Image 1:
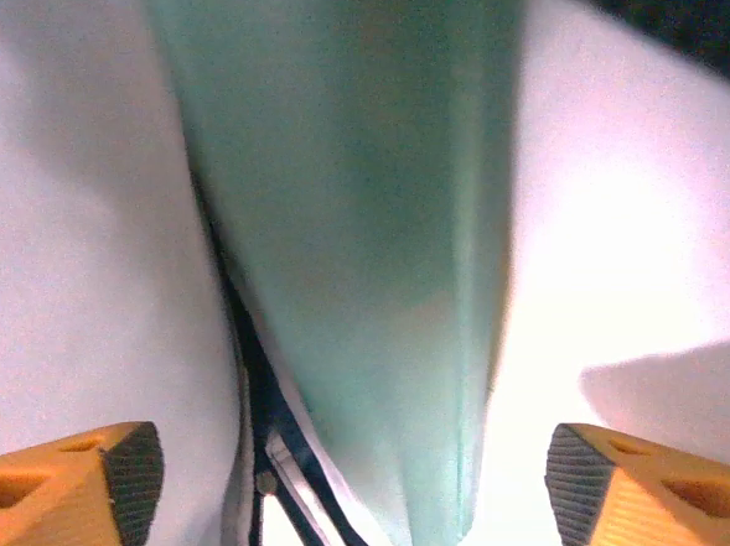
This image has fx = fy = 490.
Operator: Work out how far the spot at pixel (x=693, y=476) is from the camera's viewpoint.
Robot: 7.2 cm
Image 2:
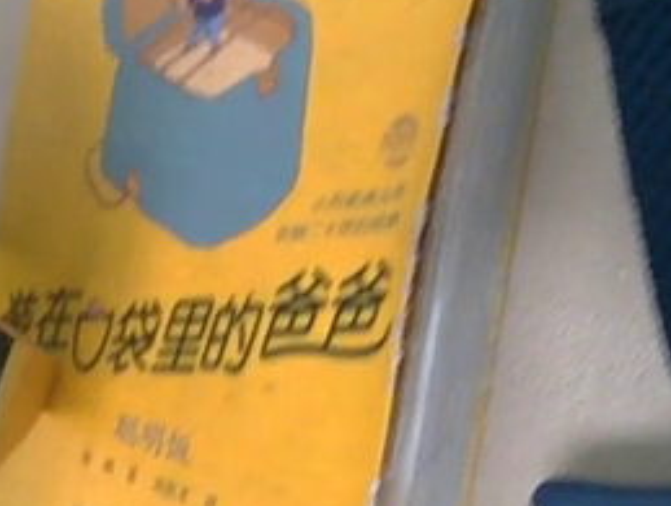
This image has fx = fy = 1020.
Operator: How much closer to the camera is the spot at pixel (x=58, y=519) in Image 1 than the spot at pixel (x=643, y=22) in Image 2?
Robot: 7.6 cm
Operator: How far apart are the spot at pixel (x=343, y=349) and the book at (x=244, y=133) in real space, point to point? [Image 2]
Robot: 5.5 cm
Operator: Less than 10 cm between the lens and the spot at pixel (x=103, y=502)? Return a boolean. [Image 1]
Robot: true
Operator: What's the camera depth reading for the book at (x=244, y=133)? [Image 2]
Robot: 20.9 cm
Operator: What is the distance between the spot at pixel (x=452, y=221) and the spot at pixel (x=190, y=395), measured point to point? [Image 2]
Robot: 6.7 cm
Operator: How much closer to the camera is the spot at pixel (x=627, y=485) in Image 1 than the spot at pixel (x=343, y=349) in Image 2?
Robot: 10.8 cm
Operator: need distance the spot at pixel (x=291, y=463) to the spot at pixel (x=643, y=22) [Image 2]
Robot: 9.3 cm
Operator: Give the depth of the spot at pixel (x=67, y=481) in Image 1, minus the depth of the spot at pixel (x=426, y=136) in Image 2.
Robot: -11.0 cm
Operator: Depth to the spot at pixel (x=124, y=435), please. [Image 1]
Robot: 8.2 cm
